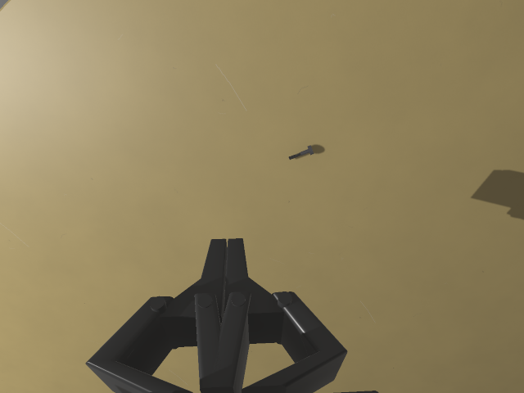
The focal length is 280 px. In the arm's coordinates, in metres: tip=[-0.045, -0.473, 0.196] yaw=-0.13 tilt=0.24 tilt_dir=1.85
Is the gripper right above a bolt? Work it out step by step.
Bolt: pixel (302, 153)
Going straight down, the gripper lands at: (251, 161)
Gap right in the picture ≈ 0.040 m
Gap up in the picture ≈ 0.009 m
Picture right, in the arm's axes = (cos(yaw), sin(yaw)) = (cos(-0.13), sin(-0.13)) = (0.992, -0.130)
Picture up, in the arm's axes = (-sin(yaw), cos(yaw)) = (0.130, 0.992)
Move = gap right · picture right + gap up · picture up = 0.040 · (0.992, -0.130) + 0.009 · (0.130, 0.992) = (0.041, 0.004) m
New position = tip + move = (-0.045, -0.473) + (0.041, 0.004) = (-0.004, -0.469) m
Distance to move = √(0.041² + 0.004²) = 0.041 m
Lined up (within 0.02 m)? 0.041 ≥ 0.02, so no
